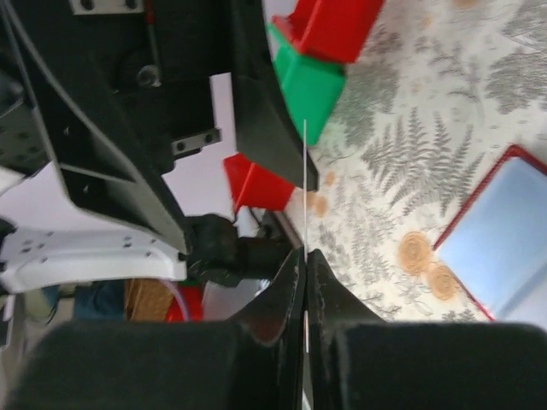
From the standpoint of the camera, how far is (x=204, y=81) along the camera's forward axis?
23.1cm

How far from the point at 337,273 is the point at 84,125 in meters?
0.320

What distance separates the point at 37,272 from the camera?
432mm

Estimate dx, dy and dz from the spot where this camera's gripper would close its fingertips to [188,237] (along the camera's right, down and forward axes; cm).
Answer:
(-4.9, -0.6, 0.8)

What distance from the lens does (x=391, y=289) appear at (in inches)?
13.58

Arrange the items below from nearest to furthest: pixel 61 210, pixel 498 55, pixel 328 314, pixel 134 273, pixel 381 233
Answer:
1. pixel 328 314
2. pixel 498 55
3. pixel 381 233
4. pixel 134 273
5. pixel 61 210

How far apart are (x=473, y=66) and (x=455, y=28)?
47 mm

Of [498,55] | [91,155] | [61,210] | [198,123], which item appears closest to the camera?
[91,155]

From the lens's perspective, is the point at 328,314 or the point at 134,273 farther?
the point at 134,273

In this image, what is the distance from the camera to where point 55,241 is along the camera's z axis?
0.447m

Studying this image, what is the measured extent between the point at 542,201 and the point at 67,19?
267mm

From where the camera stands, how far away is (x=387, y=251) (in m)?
0.355

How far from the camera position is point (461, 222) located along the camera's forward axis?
10.50 inches

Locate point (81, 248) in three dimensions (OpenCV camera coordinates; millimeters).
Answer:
(-218, 51, 443)

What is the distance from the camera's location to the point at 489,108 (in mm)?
271

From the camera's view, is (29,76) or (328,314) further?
(29,76)

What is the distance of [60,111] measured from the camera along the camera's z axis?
175mm

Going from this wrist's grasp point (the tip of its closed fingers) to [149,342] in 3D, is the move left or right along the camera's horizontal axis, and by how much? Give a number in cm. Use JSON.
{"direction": "left", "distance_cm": 2.5}

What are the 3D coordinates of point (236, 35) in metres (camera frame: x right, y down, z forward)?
(-0.020, -0.092, 0.204)

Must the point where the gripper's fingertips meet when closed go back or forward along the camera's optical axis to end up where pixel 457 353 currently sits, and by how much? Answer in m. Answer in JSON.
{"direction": "back", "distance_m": 0.118}

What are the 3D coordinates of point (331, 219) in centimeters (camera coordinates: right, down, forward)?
(7.3, 1.8, 45.7)

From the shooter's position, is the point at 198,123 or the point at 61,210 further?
the point at 61,210

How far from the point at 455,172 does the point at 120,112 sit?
0.826 ft

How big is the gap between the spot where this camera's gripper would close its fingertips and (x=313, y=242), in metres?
0.346

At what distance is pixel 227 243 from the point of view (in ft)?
1.586

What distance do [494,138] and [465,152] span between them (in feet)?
0.087

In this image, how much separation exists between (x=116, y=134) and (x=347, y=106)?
1.150ft
